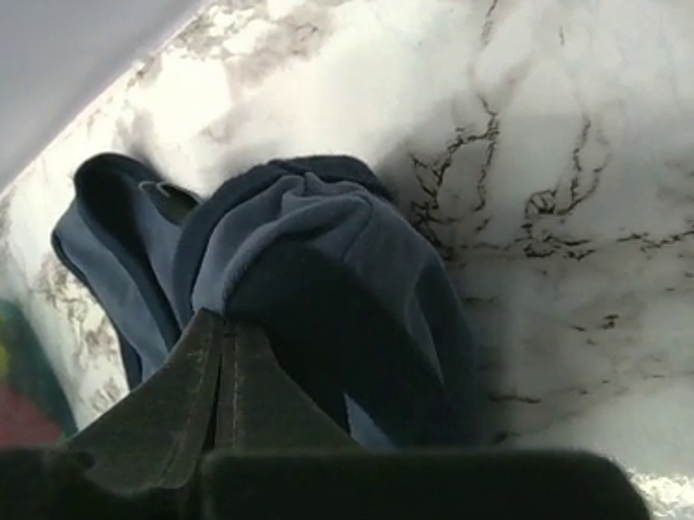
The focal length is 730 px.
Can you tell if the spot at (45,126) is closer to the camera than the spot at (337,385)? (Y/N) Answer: N
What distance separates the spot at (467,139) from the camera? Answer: ~0.178 m
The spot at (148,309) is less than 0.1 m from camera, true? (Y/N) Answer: N
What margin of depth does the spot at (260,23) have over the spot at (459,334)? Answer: ~0.049 m
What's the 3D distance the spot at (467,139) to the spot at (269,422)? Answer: ~0.111 m
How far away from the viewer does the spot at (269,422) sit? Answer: ~0.085 m
